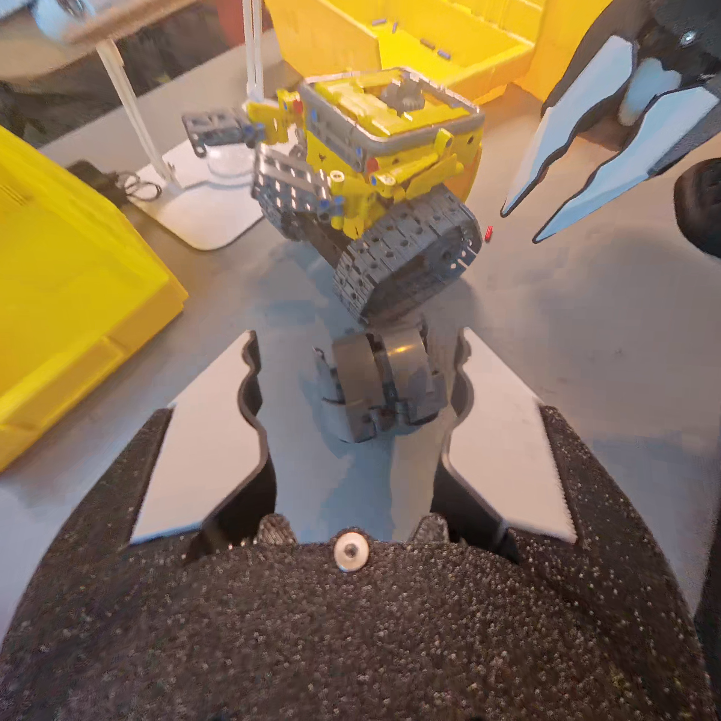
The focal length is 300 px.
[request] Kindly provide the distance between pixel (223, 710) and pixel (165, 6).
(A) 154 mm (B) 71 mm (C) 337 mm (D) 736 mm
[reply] C
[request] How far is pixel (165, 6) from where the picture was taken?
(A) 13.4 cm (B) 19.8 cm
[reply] B
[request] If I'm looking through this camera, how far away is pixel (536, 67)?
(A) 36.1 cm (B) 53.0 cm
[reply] A
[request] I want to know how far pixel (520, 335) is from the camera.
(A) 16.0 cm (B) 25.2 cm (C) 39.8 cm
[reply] B
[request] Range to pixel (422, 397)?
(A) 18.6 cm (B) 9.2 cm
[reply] A
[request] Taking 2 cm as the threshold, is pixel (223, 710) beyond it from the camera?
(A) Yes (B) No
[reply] A
